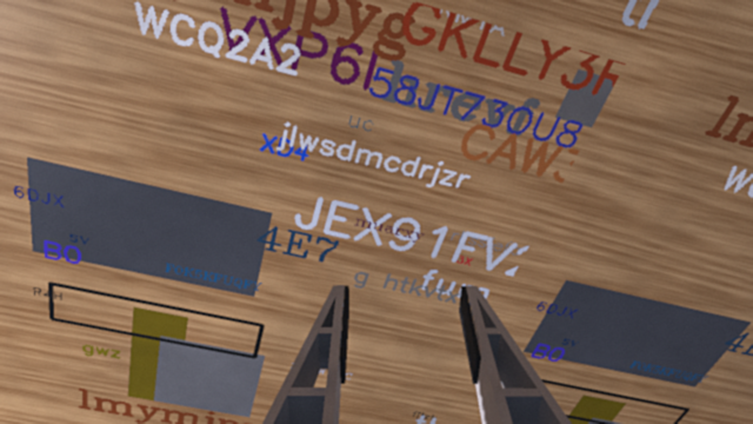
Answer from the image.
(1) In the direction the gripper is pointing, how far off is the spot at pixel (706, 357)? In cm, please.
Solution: 17 centimetres
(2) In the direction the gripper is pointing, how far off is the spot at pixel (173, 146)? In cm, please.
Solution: 16 centimetres
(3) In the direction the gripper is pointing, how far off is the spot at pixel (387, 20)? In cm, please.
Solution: 16 centimetres
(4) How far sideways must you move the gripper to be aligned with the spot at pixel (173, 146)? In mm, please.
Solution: 126 millimetres left
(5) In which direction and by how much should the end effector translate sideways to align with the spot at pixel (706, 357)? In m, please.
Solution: 0.24 metres right
